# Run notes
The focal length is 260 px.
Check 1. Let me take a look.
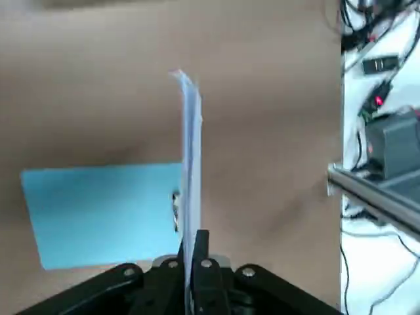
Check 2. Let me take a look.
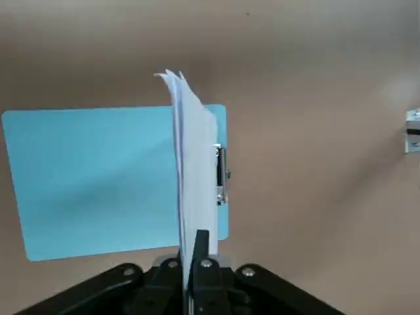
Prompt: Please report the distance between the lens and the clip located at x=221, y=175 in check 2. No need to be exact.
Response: The clip located at x=221, y=175 in check 2 appears at a camera distance of 400 millimeters.

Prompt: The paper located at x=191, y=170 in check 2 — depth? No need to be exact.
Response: Measured from the camera, the paper located at x=191, y=170 in check 2 is 141 millimeters away.

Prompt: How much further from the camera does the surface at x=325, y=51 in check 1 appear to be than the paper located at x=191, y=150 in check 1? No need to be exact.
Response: Along the optical axis, the surface at x=325, y=51 in check 1 is offset behind the paper located at x=191, y=150 in check 1 by 380 millimeters.

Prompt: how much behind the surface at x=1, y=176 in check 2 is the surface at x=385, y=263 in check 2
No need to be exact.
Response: Along the depth axis, the surface at x=385, y=263 in check 2 lies beyond the surface at x=1, y=176 in check 2 by 145 millimeters.

